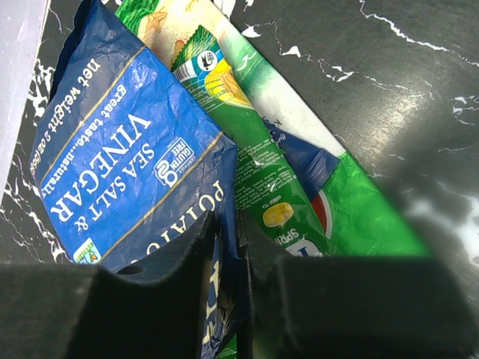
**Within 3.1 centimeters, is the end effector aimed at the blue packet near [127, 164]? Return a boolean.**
false

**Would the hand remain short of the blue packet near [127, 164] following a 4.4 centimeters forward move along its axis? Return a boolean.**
false

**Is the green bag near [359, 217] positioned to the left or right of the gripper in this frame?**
right

